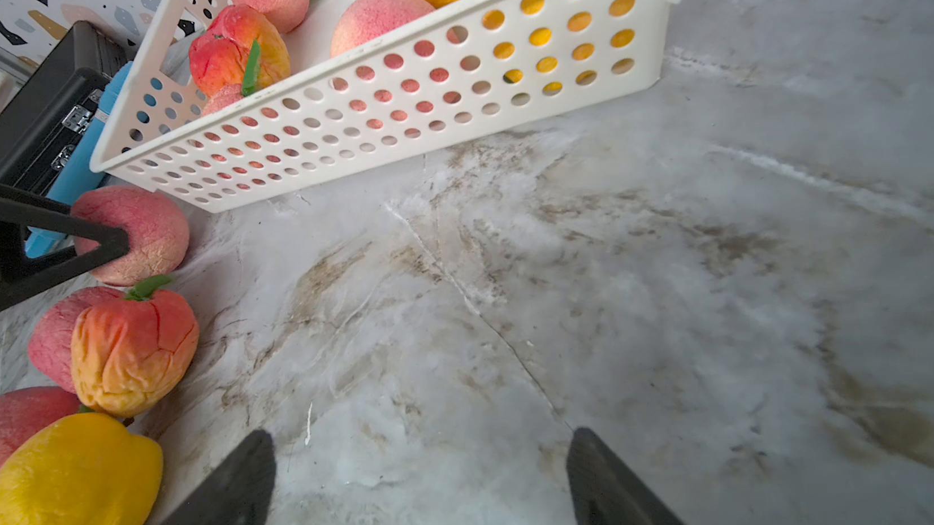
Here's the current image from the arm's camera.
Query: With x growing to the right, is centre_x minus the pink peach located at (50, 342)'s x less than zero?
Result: no
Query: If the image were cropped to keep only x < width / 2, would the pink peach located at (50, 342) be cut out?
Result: no
